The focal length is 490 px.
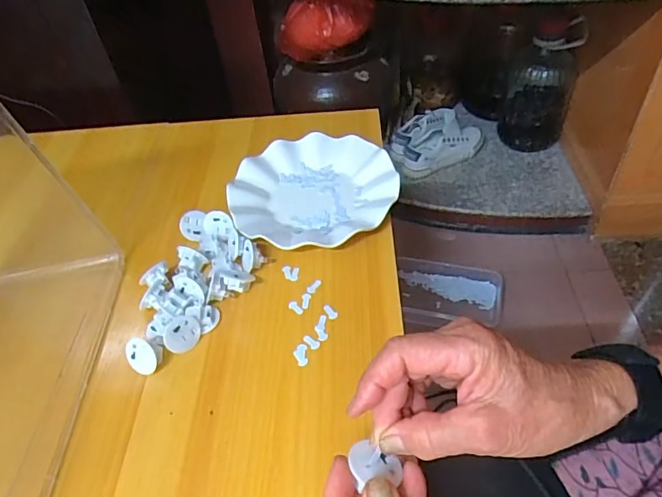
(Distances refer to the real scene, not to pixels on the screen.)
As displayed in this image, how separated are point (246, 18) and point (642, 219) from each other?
3.374ft

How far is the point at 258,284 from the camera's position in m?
0.482

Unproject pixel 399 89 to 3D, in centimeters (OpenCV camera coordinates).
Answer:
(20.4, -47.1, 145.4)

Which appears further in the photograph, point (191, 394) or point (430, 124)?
point (430, 124)

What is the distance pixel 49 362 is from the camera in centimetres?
43.8

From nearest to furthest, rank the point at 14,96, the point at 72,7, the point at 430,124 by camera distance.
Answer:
the point at 72,7 → the point at 14,96 → the point at 430,124

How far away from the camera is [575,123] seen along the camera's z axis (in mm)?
1239

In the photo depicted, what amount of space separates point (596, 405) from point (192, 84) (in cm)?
119.4

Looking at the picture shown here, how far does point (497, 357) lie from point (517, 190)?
1.043 metres

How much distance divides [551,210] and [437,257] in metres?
0.287

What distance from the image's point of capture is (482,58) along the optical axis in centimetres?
131.6

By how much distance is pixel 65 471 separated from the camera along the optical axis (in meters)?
0.364

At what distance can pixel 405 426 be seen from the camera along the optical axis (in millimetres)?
280

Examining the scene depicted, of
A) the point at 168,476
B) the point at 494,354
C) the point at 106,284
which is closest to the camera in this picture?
the point at 494,354

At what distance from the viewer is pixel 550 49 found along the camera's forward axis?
3.614ft

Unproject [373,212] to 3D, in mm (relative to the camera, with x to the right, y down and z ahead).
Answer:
(45, -37, 514)

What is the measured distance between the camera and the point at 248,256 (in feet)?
1.589

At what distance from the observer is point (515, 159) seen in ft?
4.266

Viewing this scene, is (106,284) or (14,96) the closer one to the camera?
(106,284)

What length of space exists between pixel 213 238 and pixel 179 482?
9.36 inches

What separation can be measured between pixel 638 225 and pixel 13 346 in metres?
1.199

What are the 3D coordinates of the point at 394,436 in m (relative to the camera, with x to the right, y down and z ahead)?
(0.037, 0.108, 0.282)

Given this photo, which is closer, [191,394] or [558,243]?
[191,394]
